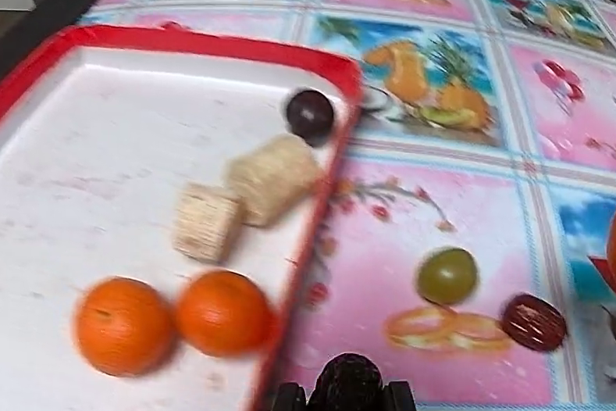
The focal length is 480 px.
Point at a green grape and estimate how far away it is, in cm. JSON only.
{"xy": [450, 273], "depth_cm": 19.3}
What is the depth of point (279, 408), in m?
0.110
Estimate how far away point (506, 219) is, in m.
0.235
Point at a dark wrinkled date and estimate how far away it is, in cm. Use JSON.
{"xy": [532, 322], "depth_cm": 18.7}
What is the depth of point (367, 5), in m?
0.340
